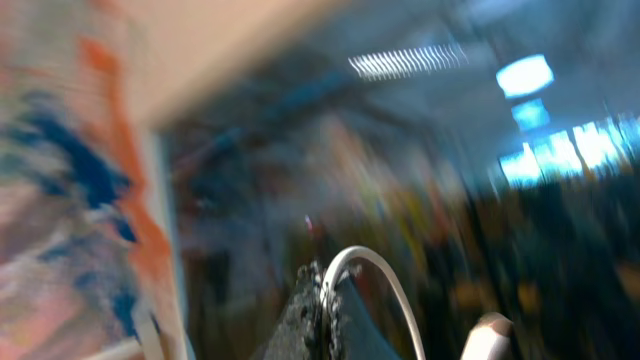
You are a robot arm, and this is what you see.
Prompt: Work out how far the spot at pixel x=171, y=61 is from the camera's viewpoint.
Response: 1019 mm.

Prompt: Which is more close to camera, the spot at pixel x=161, y=148 or the spot at pixel x=289, y=327?
Response: The spot at pixel x=289, y=327.

Prompt: What's the range from the camera to the spot at pixel x=230, y=234?
Response: 1029 mm.

Prompt: Work out how far the spot at pixel x=174, y=312 is from the camera's viewpoint.
Response: 995 mm.

Prompt: is the spot at pixel x=163, y=47 closer than 760 mm to the camera
Return a boolean.
Response: False

Prompt: Range to the spot at pixel x=78, y=285?
Response: 879 mm.

Prompt: Please determine how far apart the spot at pixel x=171, y=61 and the spot at pixel x=163, y=47 are.
Response: 63 mm.

